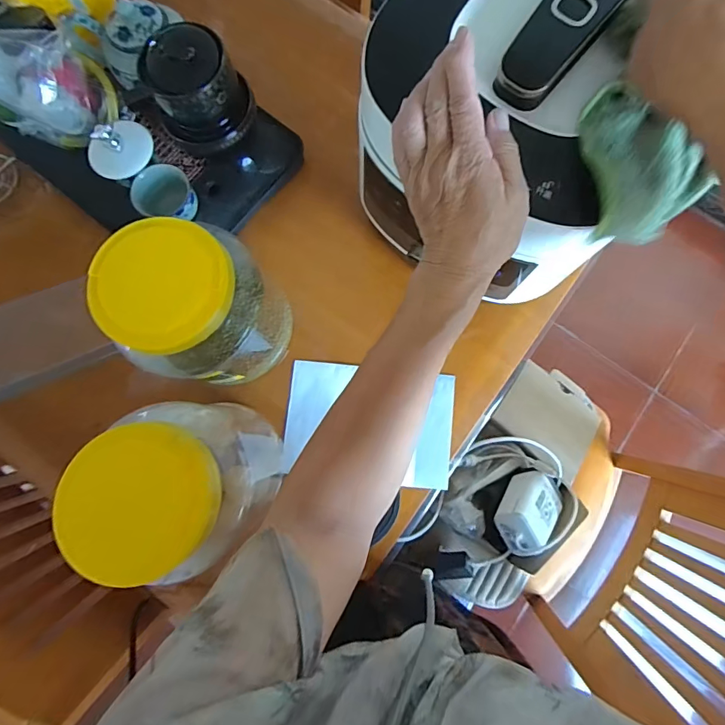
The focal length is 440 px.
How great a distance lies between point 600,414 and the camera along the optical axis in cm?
85.7

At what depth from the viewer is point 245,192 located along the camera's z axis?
59.0 cm

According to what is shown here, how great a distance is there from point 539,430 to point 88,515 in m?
0.751

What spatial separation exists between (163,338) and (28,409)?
0.368 metres

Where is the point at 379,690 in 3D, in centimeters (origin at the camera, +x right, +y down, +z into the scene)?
(1.0, 17.2, 25.2)

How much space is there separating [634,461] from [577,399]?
0.143m

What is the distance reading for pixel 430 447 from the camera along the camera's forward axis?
1.836 ft

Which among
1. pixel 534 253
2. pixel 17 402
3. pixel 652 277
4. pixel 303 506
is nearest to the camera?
pixel 303 506

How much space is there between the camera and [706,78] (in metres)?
0.225

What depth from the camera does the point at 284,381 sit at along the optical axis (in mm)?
587

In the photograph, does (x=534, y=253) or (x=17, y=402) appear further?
(x=17, y=402)

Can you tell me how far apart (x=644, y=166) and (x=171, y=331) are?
38.8 centimetres

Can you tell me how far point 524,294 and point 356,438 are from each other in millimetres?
287

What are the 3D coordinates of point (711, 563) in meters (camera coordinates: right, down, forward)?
(0.508, 0.288, 0.649)

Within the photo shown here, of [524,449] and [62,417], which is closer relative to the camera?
[62,417]

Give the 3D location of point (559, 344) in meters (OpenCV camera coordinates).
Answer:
(0.604, -0.059, 1.318)

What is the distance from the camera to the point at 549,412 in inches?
33.83

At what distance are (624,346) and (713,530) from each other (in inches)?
31.30

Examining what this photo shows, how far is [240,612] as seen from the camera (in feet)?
0.862

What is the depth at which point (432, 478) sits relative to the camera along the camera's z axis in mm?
558

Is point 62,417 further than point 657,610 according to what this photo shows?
No

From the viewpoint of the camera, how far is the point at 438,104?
0.913 ft

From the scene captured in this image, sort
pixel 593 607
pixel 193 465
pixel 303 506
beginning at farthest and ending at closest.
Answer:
pixel 593 607
pixel 193 465
pixel 303 506
